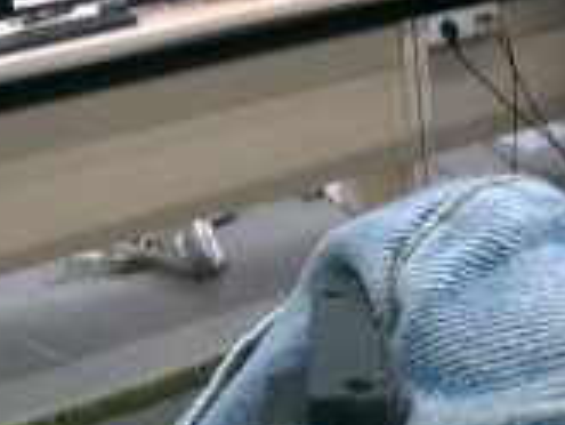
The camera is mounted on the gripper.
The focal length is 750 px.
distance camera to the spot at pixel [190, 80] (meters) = 1.61
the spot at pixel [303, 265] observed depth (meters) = 2.19
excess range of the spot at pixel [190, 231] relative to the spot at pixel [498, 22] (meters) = 0.55
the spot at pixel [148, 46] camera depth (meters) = 1.03
